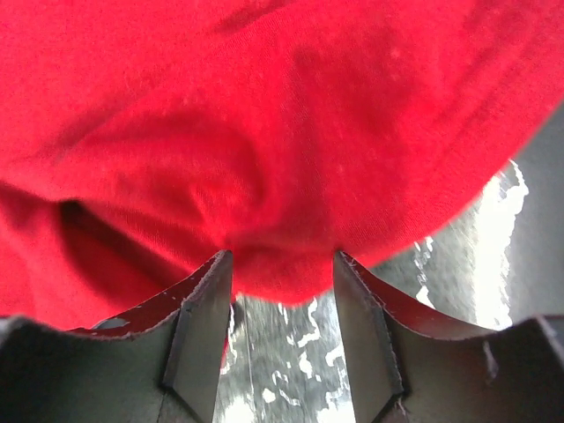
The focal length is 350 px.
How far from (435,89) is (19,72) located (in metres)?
0.19

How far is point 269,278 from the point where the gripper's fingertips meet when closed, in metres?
0.02

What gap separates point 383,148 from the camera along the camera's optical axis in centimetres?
14.7

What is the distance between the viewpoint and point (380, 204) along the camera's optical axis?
0.15m

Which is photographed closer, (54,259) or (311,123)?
(311,123)

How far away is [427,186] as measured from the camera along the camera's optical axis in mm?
148

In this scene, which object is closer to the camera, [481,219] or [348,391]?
[481,219]

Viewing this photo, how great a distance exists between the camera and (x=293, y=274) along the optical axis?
163 millimetres

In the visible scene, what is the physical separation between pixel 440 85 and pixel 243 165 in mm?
89

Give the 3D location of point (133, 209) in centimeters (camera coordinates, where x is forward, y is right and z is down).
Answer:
(16.4, -7.2, -0.3)

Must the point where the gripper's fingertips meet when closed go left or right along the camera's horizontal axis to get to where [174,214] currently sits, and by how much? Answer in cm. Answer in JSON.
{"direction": "left", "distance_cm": 5.1}

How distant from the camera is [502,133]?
14.3 cm

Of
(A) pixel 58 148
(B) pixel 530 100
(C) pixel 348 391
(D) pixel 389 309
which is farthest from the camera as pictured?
(C) pixel 348 391

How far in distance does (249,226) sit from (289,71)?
0.07m

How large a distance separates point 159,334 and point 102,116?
133 mm

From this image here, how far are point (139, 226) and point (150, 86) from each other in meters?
0.07

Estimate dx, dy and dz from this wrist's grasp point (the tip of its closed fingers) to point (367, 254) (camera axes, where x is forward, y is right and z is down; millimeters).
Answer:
(8, 39, -2)

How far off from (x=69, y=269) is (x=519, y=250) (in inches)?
8.56

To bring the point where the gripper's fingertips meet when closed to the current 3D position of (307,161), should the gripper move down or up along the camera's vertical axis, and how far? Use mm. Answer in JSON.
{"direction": "up", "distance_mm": 42}

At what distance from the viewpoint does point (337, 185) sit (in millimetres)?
150

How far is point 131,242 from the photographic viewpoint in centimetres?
17.2

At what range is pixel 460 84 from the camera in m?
0.14

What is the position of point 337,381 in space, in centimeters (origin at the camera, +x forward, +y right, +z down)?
(18.8, 2.9, 9.1)

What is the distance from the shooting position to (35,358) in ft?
0.12

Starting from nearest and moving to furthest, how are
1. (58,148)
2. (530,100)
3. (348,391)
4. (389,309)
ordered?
1. (389,309)
2. (530,100)
3. (58,148)
4. (348,391)

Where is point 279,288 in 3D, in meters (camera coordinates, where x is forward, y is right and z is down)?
(0.164, -0.003, 0.035)
